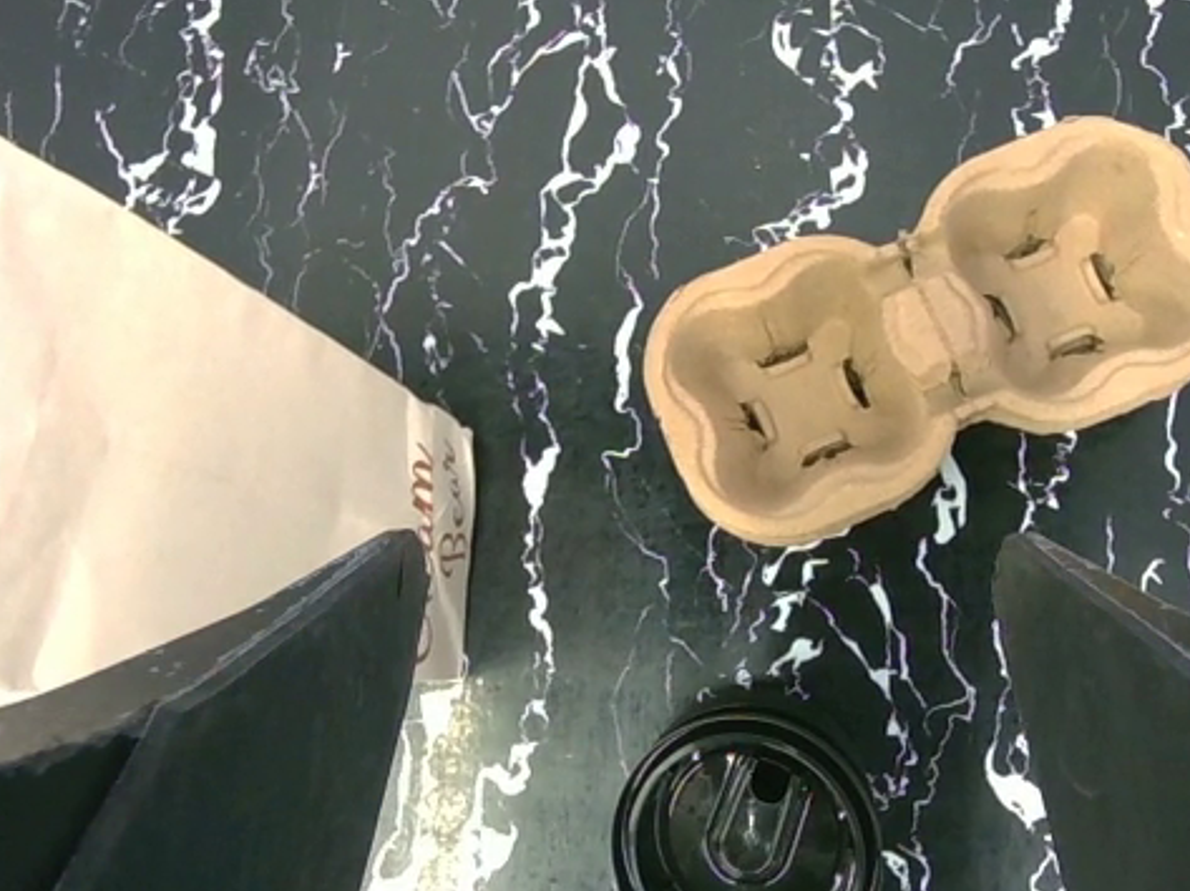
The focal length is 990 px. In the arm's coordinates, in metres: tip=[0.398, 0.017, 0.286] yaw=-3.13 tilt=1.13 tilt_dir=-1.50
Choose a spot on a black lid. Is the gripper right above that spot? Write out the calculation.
Black lid: at (745, 821)
Spot straight below the gripper: (800, 639)
Offset right in the picture ≈ -0.017 m
Offset up in the picture ≈ -0.064 m
Picture right, in the arm's axes = (cos(yaw), sin(yaw)) = (cos(-3.13), sin(-3.13)) = (-1.000, -0.012)
Picture up, in the arm's axes = (-sin(yaw), cos(yaw)) = (0.012, -1.000)
Move = offset right × picture right + offset up × picture up = -0.017 × (-1.000, -0.012) + (-0.064) × (0.012, -1.000) = (0.016, 0.064) m
Target = tip + move = (0.398, 0.017) + (0.016, 0.064) = (0.414, 0.081) m
Distance to move = √(0.016² + 0.064²) = 0.066 m
Lined up (within 0.02 m)? 0.066 ≥ 0.02, so no
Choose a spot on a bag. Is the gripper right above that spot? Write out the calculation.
Bag: at (142, 449)
Spot straight below the gripper: (800, 639)
Offset right in the picture ≈ -0.146 m
Offset up in the picture ≈ 0.036 m
Picture right, in the arm's axes = (cos(yaw), sin(yaw)) = (cos(-3.13), sin(-3.13)) = (-1.000, -0.012)
Picture up, in the arm's axes = (-sin(yaw), cos(yaw)) = (0.012, -1.000)
Move = offset right × picture right + offset up × picture up = -0.146 × (-1.000, -0.012) + 0.036 × (0.012, -1.000) = (0.146, -0.034) m
Target = tip + move = (0.398, 0.017) + (0.146, -0.034) = (0.544, -0.017) m
Distance to move = √(0.146² + (-0.034)²) = 0.150 m
Lined up (within 0.02 m)? 0.150 ≥ 0.02, so no
